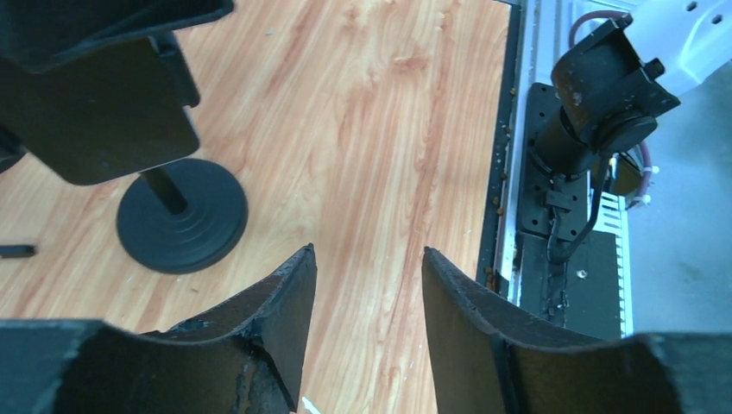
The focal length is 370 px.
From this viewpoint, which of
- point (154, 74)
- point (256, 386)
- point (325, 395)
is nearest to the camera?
point (256, 386)

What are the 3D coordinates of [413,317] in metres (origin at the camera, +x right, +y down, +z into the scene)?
(0.036, 0.095, 0.331)

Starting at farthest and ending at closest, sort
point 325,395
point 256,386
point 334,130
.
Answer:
point 334,130 → point 325,395 → point 256,386

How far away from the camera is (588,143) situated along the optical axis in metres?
0.332

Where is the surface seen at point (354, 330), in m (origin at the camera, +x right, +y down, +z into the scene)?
(-0.016, 0.104, 0.321)

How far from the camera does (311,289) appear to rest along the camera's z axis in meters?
0.132

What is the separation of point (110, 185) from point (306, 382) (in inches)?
10.24

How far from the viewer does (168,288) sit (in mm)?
320

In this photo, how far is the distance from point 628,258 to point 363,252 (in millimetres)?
269

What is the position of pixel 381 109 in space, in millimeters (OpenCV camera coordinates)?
(9, -113, 421)

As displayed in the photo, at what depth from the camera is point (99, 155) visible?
0.172 meters

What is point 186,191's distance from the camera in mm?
340

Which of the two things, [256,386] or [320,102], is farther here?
[320,102]

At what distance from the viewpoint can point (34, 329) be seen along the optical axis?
3.4cm

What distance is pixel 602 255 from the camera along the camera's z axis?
37.0 centimetres

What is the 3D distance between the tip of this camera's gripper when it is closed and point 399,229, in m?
0.216

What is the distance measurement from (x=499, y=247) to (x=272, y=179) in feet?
0.774

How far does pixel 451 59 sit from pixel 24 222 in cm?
47.5

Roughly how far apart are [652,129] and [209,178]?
1.276 feet

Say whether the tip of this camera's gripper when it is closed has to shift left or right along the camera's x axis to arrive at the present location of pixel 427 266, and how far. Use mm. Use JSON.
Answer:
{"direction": "right", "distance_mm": 21}

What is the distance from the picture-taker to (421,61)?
458 mm

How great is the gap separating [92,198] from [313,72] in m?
0.260

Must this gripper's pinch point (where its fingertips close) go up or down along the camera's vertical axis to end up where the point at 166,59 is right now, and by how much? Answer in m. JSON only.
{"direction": "up", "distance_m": 0.079}

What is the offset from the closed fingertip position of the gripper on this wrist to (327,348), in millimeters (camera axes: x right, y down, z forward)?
(-37, 98, 164)

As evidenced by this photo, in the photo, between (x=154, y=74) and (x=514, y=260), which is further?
(x=514, y=260)

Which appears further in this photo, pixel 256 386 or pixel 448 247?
pixel 448 247

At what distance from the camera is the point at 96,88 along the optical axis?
14.5 centimetres
